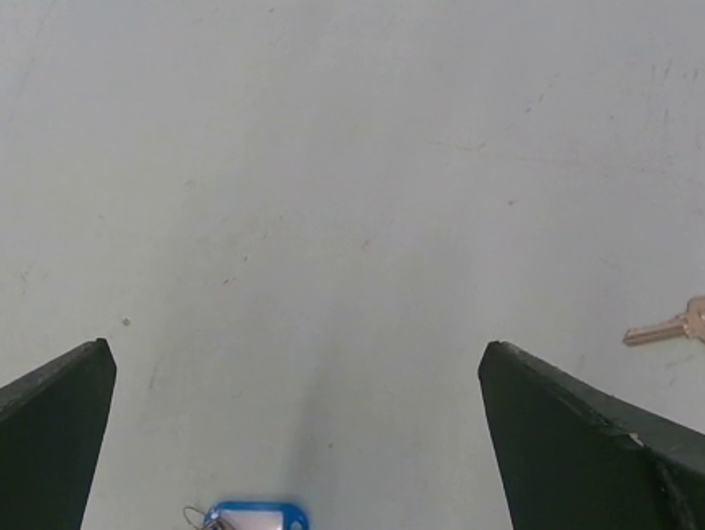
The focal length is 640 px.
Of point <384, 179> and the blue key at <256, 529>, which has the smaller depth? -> the blue key at <256, 529>
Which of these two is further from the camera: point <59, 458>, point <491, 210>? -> point <491, 210>
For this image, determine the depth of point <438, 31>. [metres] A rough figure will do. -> 0.39 m
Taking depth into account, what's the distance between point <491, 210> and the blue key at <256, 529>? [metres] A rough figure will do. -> 0.20 m
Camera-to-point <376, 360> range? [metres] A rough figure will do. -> 0.32 m
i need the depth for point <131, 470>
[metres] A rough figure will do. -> 0.30 m
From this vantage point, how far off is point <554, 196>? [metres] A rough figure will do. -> 0.35 m
